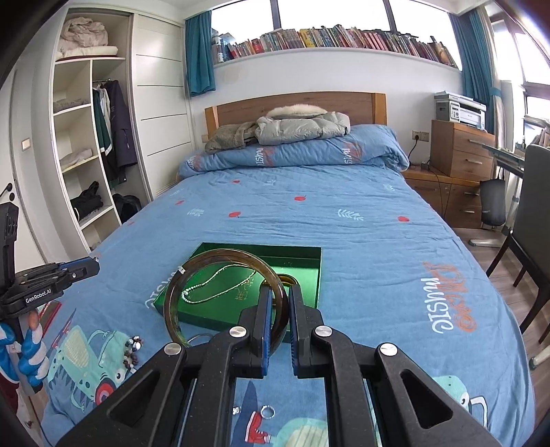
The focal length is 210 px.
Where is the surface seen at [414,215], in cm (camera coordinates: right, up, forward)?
(45.8, 6.5, 61.9)

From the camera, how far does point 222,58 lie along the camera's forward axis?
137.9 centimetres

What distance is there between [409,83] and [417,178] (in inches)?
34.51

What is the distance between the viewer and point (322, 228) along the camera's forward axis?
0.60m

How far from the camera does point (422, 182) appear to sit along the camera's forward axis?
1247 mm

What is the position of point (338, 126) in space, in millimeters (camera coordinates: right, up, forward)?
(370, 692, 1189)

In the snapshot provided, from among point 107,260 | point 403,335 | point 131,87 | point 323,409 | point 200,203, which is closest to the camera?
point 323,409

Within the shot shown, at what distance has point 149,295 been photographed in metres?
0.40

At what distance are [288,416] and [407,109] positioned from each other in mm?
2015

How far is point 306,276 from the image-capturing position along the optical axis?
42.9cm

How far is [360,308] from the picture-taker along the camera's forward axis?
340mm

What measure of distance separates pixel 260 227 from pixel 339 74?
5.079 ft

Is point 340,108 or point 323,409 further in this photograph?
point 340,108

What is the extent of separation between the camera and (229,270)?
18.34 inches

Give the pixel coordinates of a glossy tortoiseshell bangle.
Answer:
(172, 309)

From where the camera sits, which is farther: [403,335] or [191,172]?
[191,172]

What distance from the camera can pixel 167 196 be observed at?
1.06 meters

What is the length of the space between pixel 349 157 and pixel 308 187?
0.48 metres
